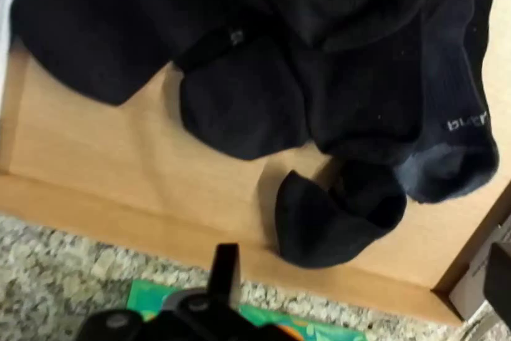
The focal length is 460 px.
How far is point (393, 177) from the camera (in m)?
0.327
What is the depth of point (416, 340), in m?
0.472
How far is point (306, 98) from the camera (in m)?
0.304
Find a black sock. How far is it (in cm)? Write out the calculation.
Pixel: (362, 81)
Edges: (306, 111), (421, 88)
Apparent size = √((421 - 306)² + (111 - 88)²) = 117 px
True size ≈ 7.4 cm
Depth = focal length × true size / apparent size = 460 × 7.4 / 117 = 29.1 cm
